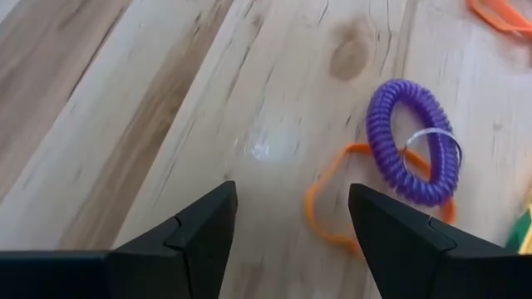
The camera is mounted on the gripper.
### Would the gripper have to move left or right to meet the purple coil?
right

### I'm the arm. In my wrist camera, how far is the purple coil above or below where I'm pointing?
up: 0.5 centimeters

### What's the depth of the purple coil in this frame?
10.2 centimeters

